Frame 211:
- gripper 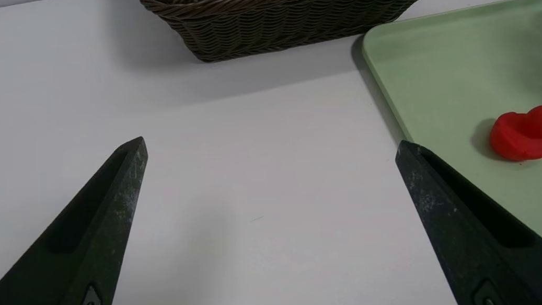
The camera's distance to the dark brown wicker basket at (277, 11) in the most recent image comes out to 30 cm.
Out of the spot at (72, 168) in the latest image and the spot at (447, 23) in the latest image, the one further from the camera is the spot at (447, 23) in the latest image.
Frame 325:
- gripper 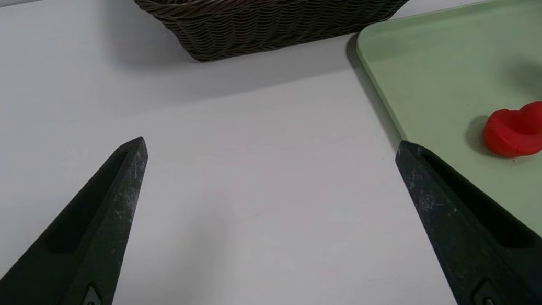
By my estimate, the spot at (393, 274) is 26 cm from the camera.
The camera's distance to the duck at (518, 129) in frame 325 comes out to 29 cm.
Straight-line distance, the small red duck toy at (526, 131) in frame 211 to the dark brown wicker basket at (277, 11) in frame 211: 23 cm.
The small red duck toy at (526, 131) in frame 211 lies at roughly 29 cm from the camera.
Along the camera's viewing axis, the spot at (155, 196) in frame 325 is 28 cm out.
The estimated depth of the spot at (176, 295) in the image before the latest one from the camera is 24 cm.
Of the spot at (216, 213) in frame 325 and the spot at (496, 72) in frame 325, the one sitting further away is the spot at (496, 72) in frame 325.
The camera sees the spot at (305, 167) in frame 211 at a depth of 30 cm.
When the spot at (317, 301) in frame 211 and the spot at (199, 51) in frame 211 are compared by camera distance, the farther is the spot at (199, 51) in frame 211.
